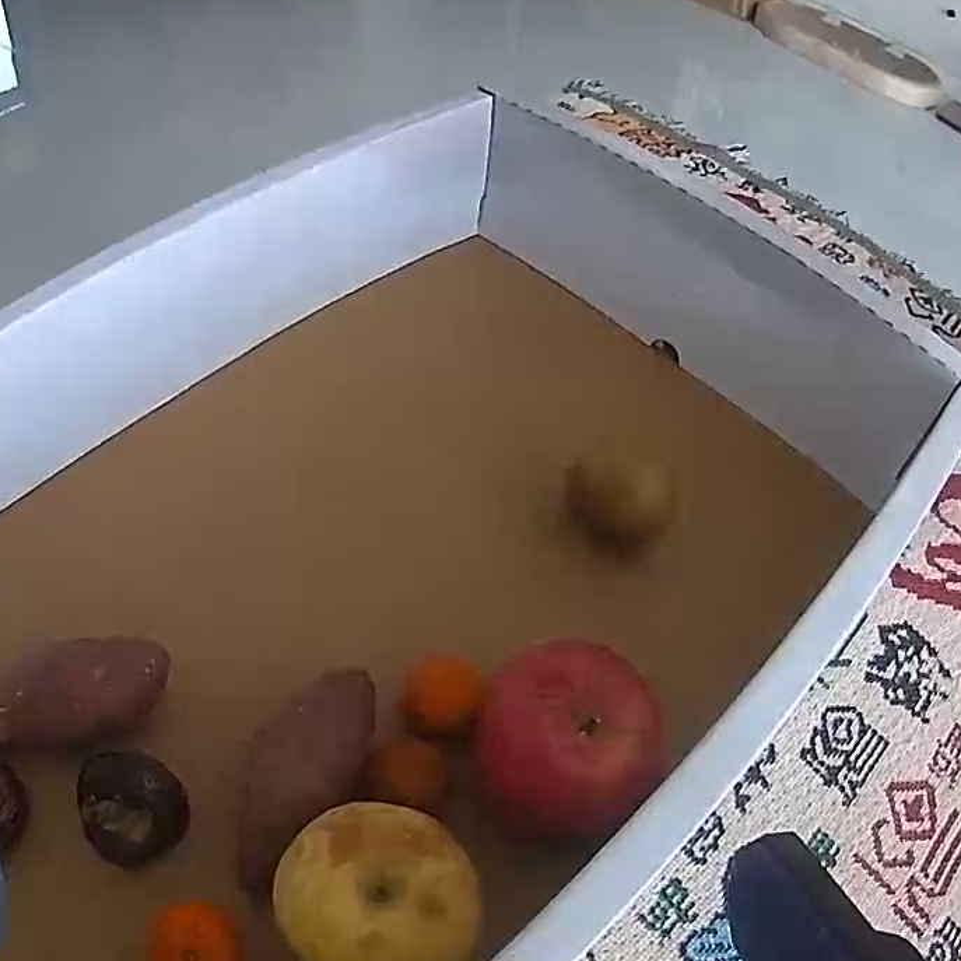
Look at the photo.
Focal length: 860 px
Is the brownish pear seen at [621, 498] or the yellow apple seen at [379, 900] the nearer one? The yellow apple.
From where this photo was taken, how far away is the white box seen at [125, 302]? Approx. 13.6 inches.
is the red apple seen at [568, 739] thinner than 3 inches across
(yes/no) Yes.
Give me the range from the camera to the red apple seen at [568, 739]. Approx. 10.4 inches.
